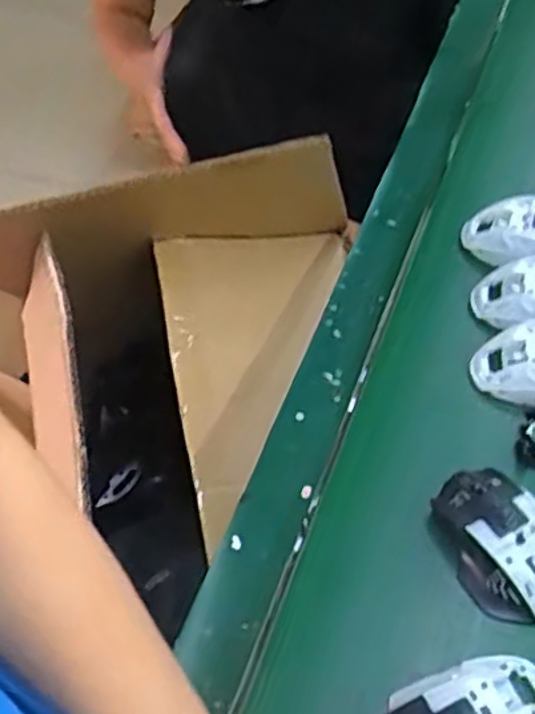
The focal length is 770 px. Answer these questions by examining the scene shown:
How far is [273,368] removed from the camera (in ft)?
2.262

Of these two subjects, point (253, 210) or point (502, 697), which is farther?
point (253, 210)

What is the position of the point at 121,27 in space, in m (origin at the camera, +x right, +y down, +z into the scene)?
(-0.199, -0.454, 1.151)

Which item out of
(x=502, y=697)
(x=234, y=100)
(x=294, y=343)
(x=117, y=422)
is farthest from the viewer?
(x=234, y=100)

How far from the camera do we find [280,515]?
0.537m

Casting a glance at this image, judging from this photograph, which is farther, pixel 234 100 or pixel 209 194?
pixel 234 100

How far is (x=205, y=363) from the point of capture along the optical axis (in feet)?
2.222

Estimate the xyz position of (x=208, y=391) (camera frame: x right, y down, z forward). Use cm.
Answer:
(-5.0, 3.2, 67.0)

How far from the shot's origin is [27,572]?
12.61 inches

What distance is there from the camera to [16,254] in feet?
2.219

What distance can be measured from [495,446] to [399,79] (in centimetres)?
64.0

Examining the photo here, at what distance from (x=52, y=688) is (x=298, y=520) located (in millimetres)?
241

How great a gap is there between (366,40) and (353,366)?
605mm

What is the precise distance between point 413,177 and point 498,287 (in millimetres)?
149

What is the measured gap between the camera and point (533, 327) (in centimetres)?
57.6

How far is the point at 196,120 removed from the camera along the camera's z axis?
1.223m

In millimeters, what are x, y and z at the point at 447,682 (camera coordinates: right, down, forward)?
(106, 193, 430)

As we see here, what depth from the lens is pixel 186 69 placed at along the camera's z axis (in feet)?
3.784

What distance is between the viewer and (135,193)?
612mm

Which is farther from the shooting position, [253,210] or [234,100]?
[234,100]

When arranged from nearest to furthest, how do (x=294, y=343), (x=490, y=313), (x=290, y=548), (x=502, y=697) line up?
(x=502, y=697)
(x=290, y=548)
(x=490, y=313)
(x=294, y=343)

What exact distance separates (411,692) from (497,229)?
1.296ft

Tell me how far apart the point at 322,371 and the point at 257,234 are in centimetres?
17.1
